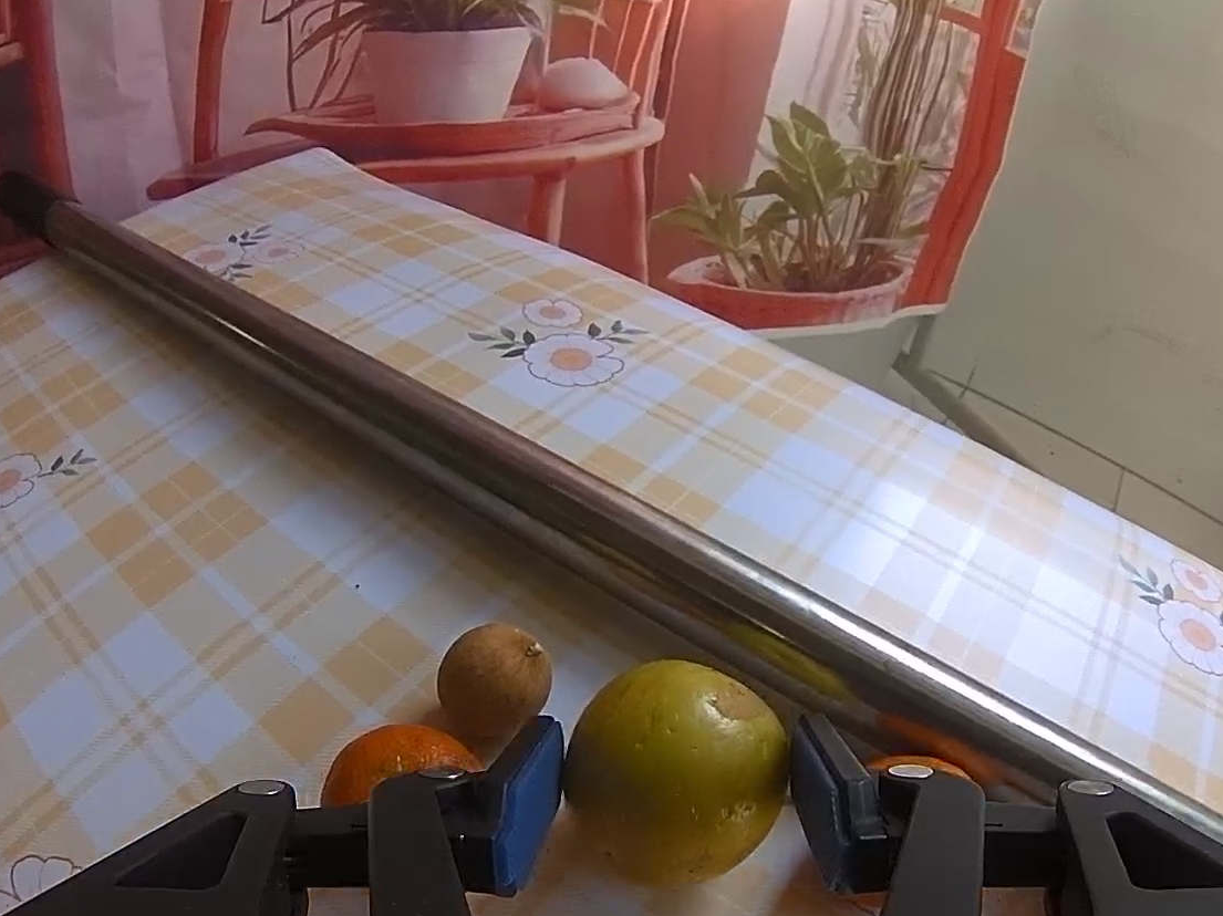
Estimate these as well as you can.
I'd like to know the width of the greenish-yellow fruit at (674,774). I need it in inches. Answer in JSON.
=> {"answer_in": 1.5}
